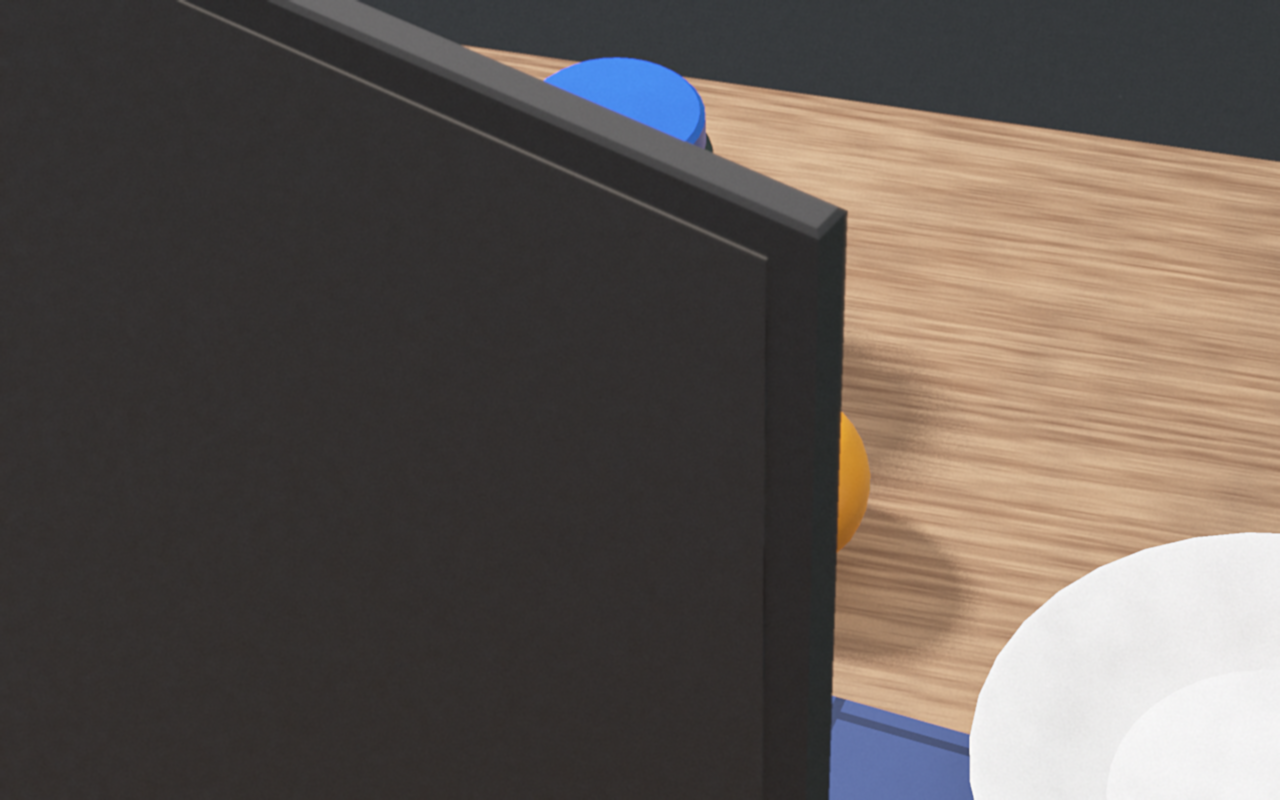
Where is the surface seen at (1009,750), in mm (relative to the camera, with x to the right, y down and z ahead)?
(115, 109, 967)

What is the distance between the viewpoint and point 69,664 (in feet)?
2.28

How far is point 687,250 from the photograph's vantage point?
48.1 cm

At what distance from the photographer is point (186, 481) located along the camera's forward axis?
61.6cm

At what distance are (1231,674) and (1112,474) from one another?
10.0cm

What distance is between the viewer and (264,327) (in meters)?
0.57

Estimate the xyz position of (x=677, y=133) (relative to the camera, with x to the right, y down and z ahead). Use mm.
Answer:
(13, -90, 1052)

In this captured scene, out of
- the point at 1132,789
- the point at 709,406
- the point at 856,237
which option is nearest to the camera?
the point at 709,406

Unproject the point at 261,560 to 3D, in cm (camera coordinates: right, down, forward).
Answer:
(-7.5, 3.2, 61.7)

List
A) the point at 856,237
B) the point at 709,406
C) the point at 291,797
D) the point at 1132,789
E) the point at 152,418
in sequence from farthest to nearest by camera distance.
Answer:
the point at 856,237 > the point at 1132,789 > the point at 291,797 > the point at 152,418 > the point at 709,406

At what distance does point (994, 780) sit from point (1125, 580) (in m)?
0.10

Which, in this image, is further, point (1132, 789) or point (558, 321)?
point (1132, 789)

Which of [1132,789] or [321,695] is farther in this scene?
[1132,789]

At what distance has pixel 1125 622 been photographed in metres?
1.01

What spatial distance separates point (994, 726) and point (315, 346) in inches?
18.04

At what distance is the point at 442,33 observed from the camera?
8.496 ft

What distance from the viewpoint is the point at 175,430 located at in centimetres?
60.7

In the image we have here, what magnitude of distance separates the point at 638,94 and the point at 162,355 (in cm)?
49.3

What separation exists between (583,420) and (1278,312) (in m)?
0.66

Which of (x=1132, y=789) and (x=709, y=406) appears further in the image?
(x=1132, y=789)

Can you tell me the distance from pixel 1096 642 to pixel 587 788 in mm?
438

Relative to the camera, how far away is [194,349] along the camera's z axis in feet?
1.92

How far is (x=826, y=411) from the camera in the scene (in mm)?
490
